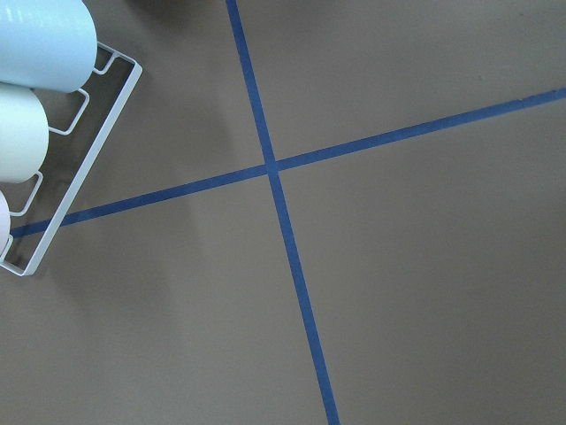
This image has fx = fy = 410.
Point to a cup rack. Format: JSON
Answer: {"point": [92, 158]}
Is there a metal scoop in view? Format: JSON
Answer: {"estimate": false}
